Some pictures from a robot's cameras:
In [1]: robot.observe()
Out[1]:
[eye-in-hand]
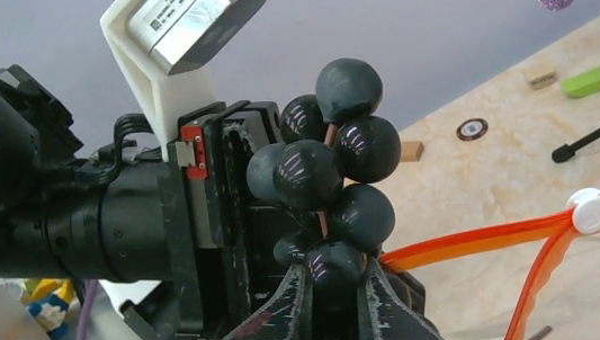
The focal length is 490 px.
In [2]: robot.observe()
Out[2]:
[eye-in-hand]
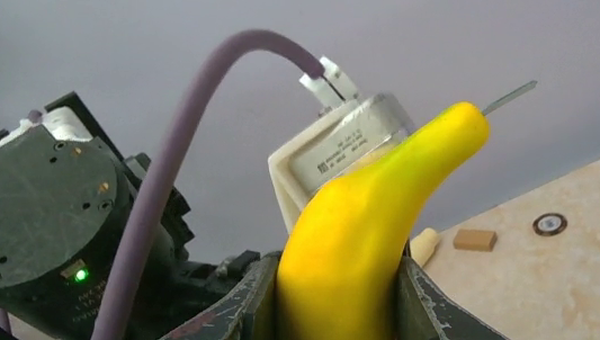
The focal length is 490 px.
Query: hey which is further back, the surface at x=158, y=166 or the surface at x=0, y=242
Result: surface at x=0, y=242
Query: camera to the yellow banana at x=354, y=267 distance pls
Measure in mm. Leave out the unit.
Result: 120
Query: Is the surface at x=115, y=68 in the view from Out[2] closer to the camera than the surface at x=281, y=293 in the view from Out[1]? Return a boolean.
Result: false
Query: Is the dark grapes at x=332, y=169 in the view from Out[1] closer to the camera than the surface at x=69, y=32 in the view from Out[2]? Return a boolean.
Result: true
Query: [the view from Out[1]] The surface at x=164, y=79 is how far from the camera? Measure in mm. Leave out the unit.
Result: 186
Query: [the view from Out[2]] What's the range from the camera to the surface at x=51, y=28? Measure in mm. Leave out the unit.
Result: 591
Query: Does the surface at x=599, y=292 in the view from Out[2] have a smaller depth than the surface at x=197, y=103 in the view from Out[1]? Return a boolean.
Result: false
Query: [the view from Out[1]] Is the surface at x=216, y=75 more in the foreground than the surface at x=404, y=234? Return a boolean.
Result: false
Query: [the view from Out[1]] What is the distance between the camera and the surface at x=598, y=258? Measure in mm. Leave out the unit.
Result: 392
